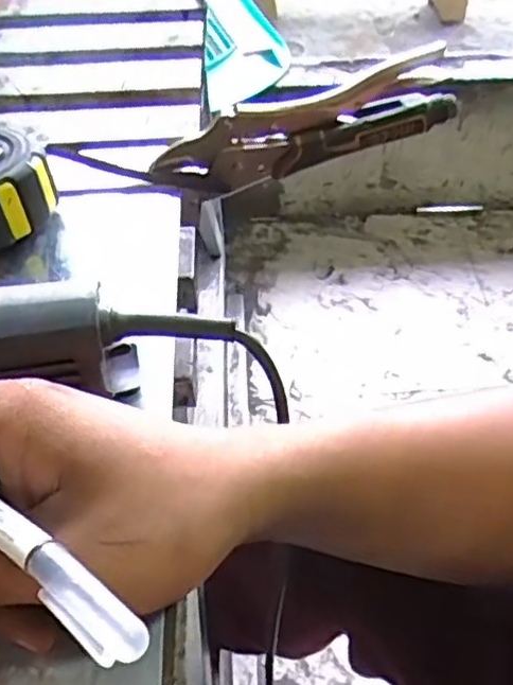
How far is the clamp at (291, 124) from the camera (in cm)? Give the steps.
Edges: (164, 183), (441, 94)
Real size ≈ 19.9 cm
Size in pixels = √((441 − 164)² + (183 − 94)²) = 291 px
Focal length ≈ 680 px
Distance = focal length × real size ÷ size in pixels = 680 × 19.9 ÷ 291 = 46.5 cm
